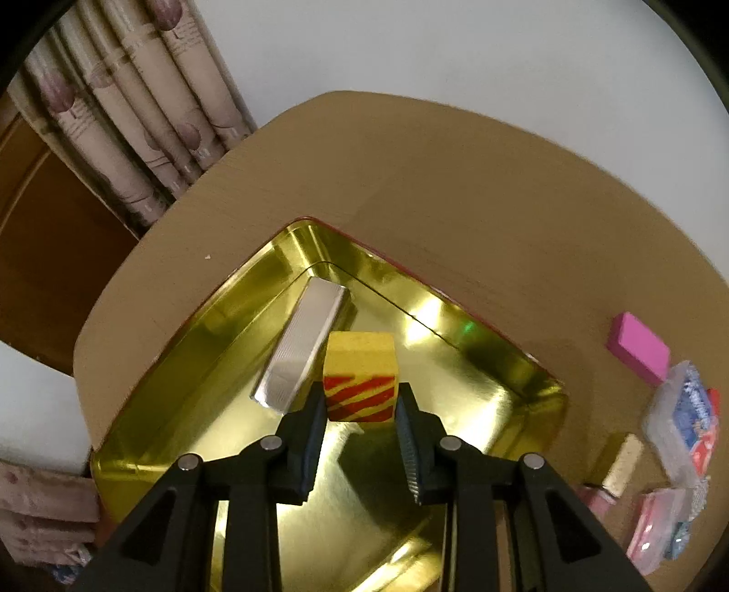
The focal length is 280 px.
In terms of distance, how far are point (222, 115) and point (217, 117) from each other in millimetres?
10

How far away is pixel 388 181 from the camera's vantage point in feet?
0.716

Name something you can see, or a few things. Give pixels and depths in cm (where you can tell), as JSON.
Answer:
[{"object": "beige block", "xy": [624, 465]}, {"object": "pink block", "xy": [640, 351]}, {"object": "silver metal bar", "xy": [303, 346], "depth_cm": 15.7}]

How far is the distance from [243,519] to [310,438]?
1.46 inches

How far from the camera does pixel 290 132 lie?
290 mm

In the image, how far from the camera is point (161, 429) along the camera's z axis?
163 mm

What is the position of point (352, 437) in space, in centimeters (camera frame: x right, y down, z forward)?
(-0.4, 7.0, 14.7)

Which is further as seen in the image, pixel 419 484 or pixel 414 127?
pixel 414 127

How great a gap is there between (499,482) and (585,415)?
0.123m

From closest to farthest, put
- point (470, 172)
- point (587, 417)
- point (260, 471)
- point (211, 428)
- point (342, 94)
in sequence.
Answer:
1. point (260, 471)
2. point (587, 417)
3. point (211, 428)
4. point (470, 172)
5. point (342, 94)

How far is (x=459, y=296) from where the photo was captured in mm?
167

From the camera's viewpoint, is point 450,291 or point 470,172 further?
point 470,172

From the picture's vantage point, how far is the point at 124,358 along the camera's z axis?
20.2cm

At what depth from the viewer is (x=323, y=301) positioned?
16.8 centimetres

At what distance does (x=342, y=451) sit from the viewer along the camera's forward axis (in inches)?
5.69

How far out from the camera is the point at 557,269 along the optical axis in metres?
0.161

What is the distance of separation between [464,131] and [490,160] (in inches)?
2.28

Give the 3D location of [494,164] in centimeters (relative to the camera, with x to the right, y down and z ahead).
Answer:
(12.3, -13.7, 20.9)
